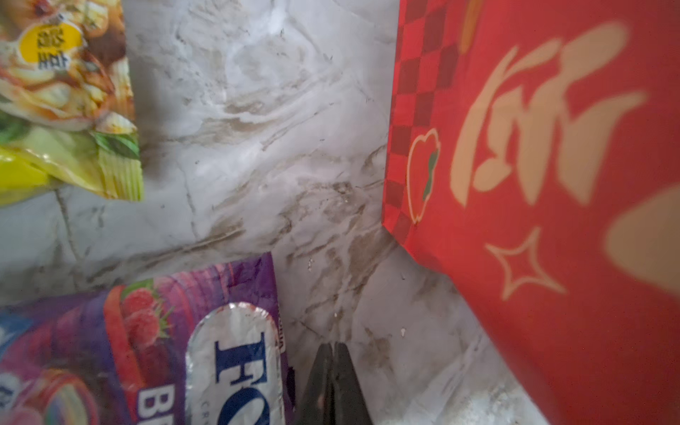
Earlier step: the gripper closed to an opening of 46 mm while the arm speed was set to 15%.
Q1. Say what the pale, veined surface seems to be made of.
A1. Marble or marble-look material

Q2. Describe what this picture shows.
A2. A purple packet with berry pictures, a yellow-green food packet and a large red package with cream lettering are around a pale marbled surface, with a dark gripper tip at the bottom edge.

Q3. Along the viewing direction, how far away is the spot at 458,136? (in cm)
A3. Depth: 6.5 cm.

Q4. Estimate the camera's range to the spot at 204,62. (in cm)
A4. Close to 15.2 cm.

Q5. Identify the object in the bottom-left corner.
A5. It is a purple packet with raspberries pictured on it.

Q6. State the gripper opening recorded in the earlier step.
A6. 46 mm

Q7. Report the depth value at the purple packet at 147,342. (in cm)
A7. I'd say 9.9 cm.

